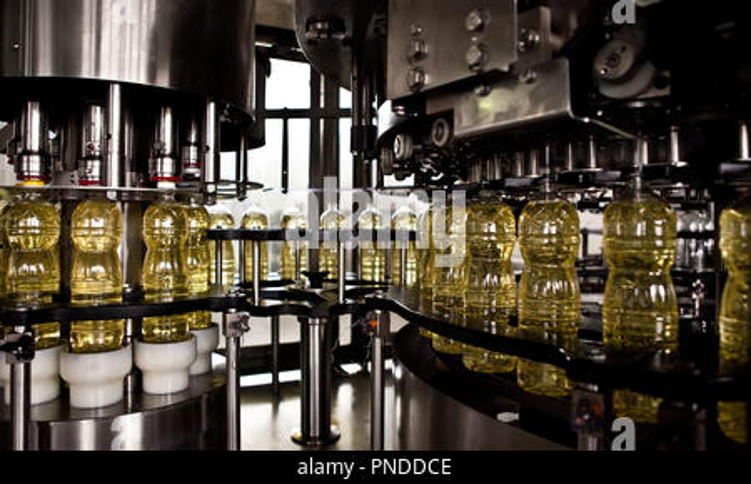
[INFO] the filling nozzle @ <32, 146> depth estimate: 85.9 cm
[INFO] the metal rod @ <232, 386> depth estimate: 98.8 cm
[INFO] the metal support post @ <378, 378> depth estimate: 94.7 cm
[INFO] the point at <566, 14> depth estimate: 58.6 cm
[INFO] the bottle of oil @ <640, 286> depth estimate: 66.5 cm
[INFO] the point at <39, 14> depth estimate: 82.0 cm
